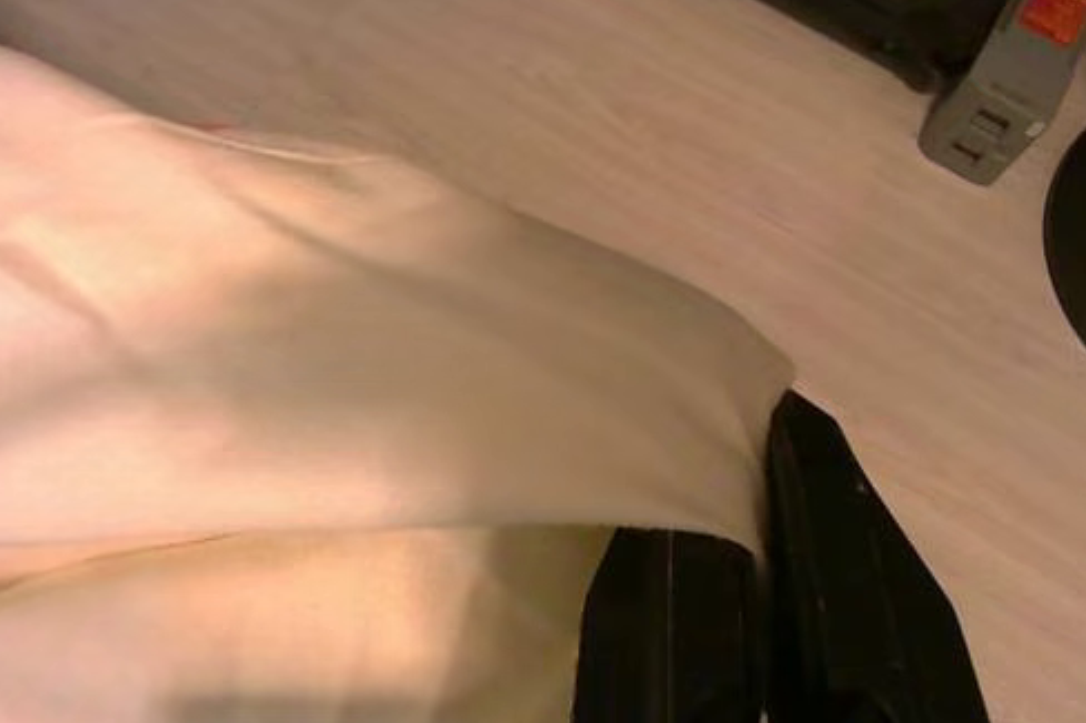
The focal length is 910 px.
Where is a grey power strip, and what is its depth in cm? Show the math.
Pixel: (1011, 65)
Endpoints: (985, 44), (1062, 96)
Size in the image = sqrt((1062 - 985)^2 + (96 - 44)^2) = 93 px
True size: about 7.2 cm
Depth = focal length * true size / size in the image = 910 * 7.2 / 93 = 70.5 cm
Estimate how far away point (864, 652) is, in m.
0.07
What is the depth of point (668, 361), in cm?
8.7
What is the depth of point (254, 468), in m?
0.08
